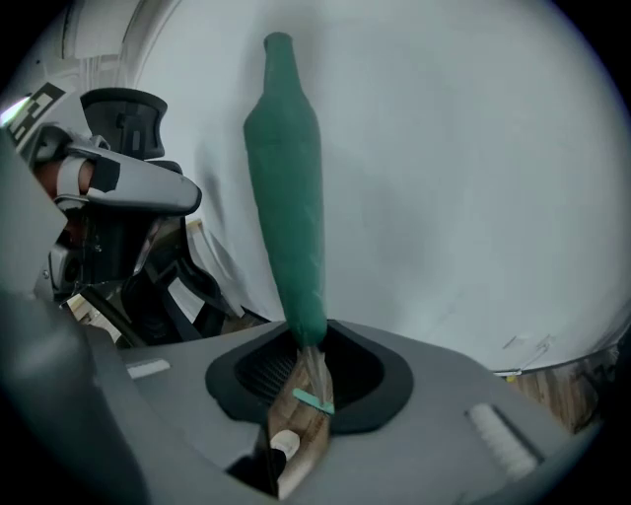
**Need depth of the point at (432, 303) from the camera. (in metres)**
Roughly 0.335 m from the viewpoint.

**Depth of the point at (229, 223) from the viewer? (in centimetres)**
Depth: 54.4 cm.

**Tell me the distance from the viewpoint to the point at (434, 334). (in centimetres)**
It's 38.5 cm away.

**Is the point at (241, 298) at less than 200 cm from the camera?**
Yes

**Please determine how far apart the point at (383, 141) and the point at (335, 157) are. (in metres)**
Best guess: 0.096 m.

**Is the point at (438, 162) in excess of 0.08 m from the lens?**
Yes

